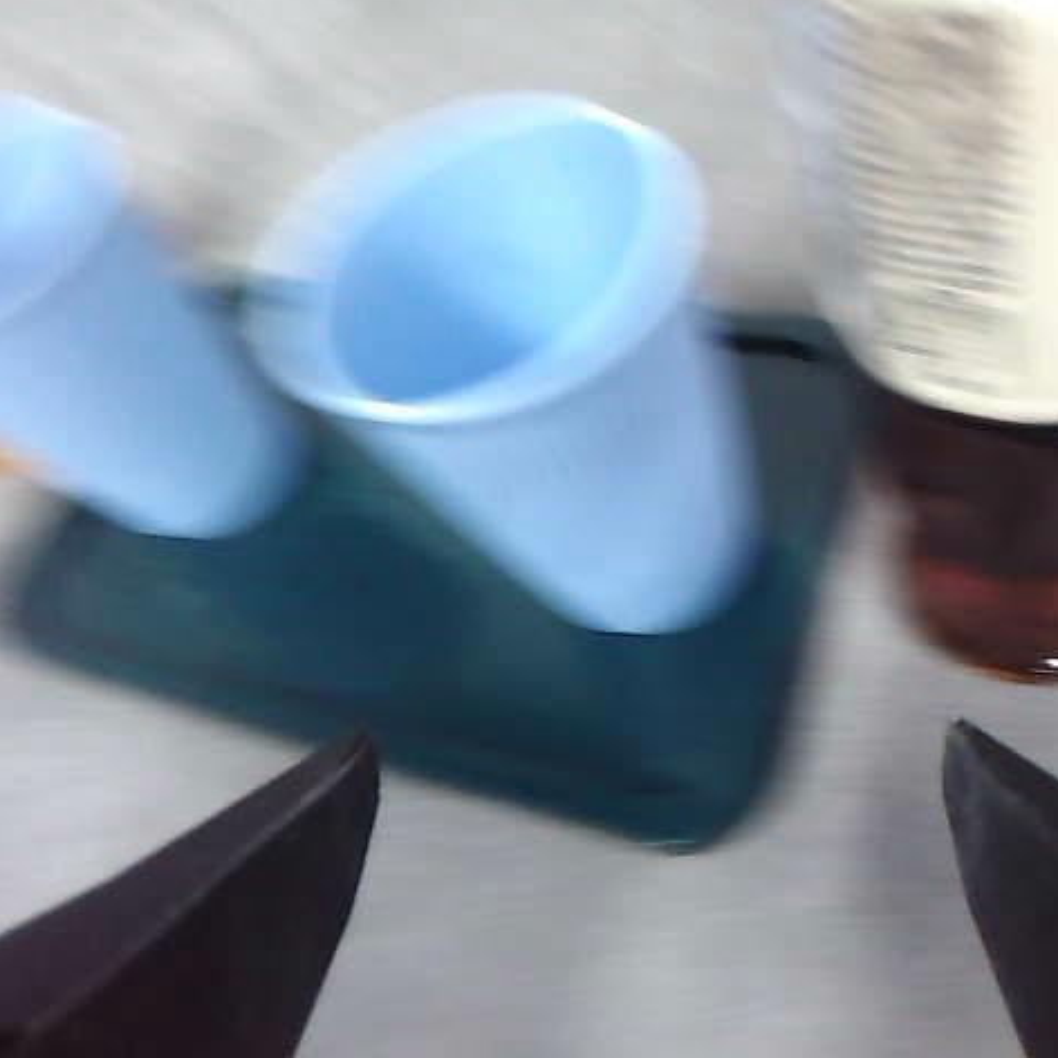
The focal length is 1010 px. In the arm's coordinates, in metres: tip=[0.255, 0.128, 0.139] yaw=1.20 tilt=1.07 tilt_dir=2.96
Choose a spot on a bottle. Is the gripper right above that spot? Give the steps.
Bottle: at (1036, 160)
Going straight down, the gripper lands at: (842, 996)
Gap right in the picture ≈ 0.055 m
Gap up in the picture ≈ 0.051 m
Picture right, in the arm's axes = (cos(yaw), sin(yaw)) = (cos(1.20), sin(1.20)) = (0.362, 0.932)
Picture up, in the arm's axes = (-sin(yaw), cos(yaw)) = (-0.932, 0.362)
Move = gap right × picture right + gap up × picture up = 0.055 × (0.362, 0.932) + 0.051 × (-0.932, 0.362) = (-0.028, 0.070) m
Goal = tip + move = (0.255, 0.128) + (-0.028, 0.070) = (0.227, 0.198) m
Distance to move = √((-0.028)² + 0.070²) = 0.075 m
Lined up (within 0.02 m)? 0.075 ≥ 0.02, so no
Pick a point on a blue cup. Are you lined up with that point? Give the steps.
Blue cup: at (75, 353)
Going straight down, the gripper lands at: (842, 996)
Gap right in the picture ≈ -0.158 m
Gap up in the picture ≈ 0.136 m
Picture right, in the arm's axes = (cos(yaw), sin(yaw)) = (cos(1.20), sin(1.20)) = (0.362, 0.932)
Picture up, in the arm's axes = (-sin(yaw), cos(yaw)) = (-0.932, 0.362)
Move = gap right × picture right + gap up × picture up = -0.158 × (0.362, 0.932) + 0.136 × (-0.932, 0.362) = (-0.184, -0.098) m
Goal = tip + move = (0.255, 0.128) + (-0.184, -0.098) = (0.071, 0.030) m
Distance to move = √((-0.184)² + (-0.098)²) = 0.208 m
Lined up (within 0.02 m)? 0.208 ≥ 0.02, so no
